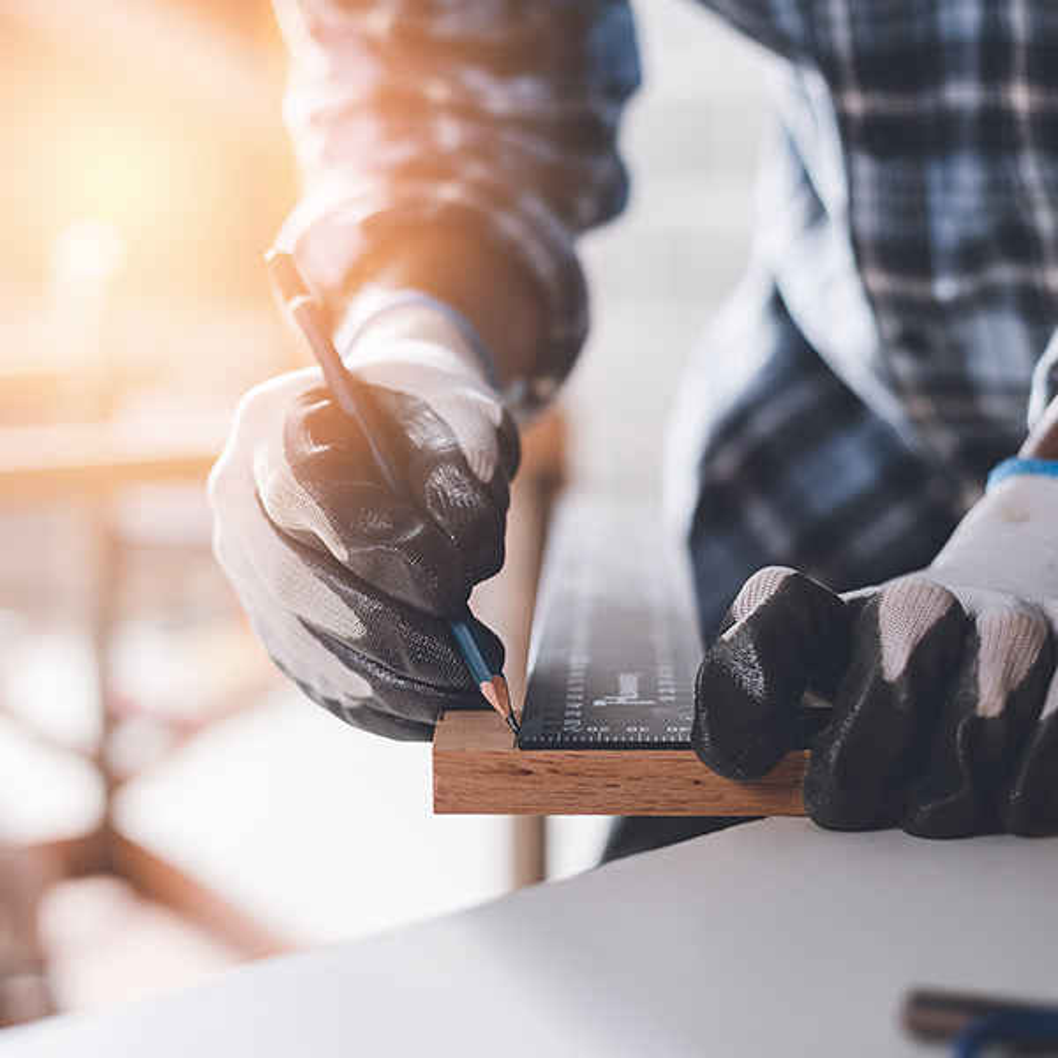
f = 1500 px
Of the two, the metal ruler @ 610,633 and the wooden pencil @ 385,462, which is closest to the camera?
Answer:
The wooden pencil
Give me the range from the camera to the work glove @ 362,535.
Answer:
About 42.0 centimeters
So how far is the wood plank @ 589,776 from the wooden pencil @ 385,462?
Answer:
About 11.6 centimeters
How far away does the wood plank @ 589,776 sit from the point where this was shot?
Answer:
About 38.7 centimeters
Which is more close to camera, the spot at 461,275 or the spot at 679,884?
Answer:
The spot at 679,884
